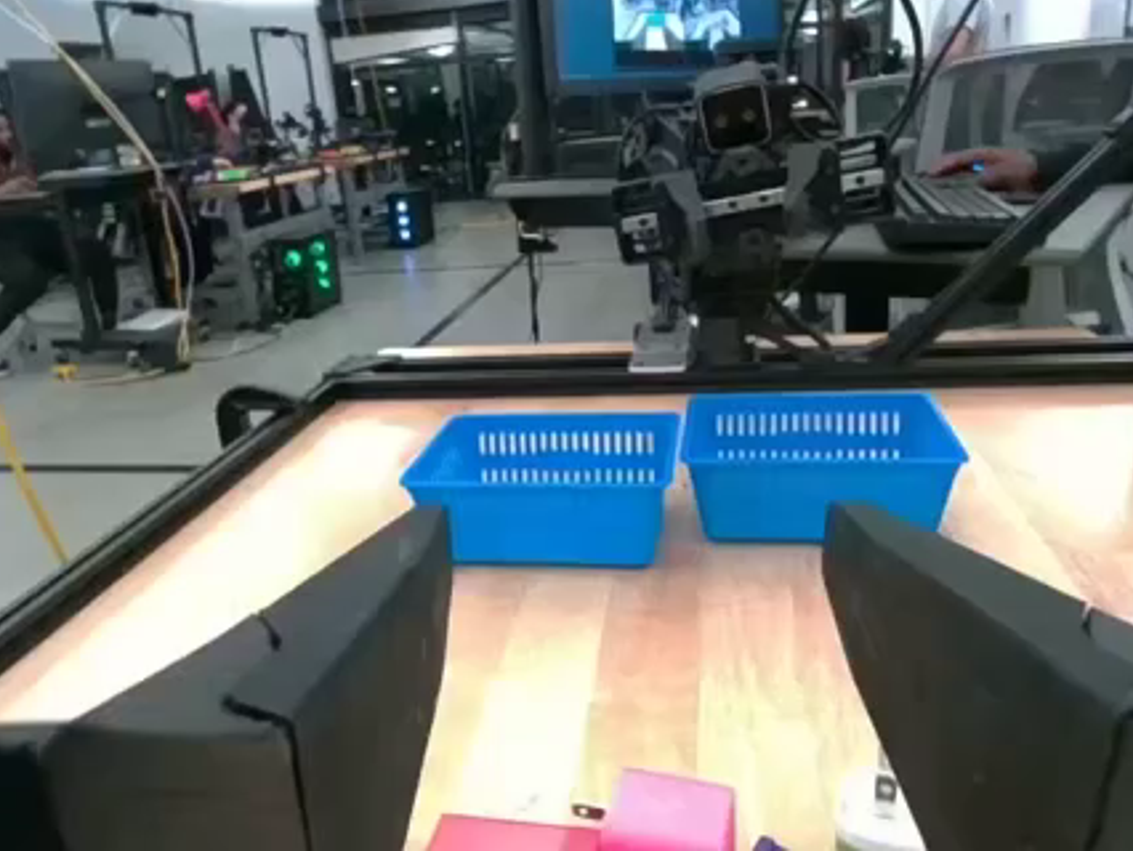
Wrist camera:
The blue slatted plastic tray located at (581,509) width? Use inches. Approx. 5.5in
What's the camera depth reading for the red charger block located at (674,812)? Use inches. Approx. 11.1in
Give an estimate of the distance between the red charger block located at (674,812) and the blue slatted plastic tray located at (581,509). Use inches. Approx. 7.7in
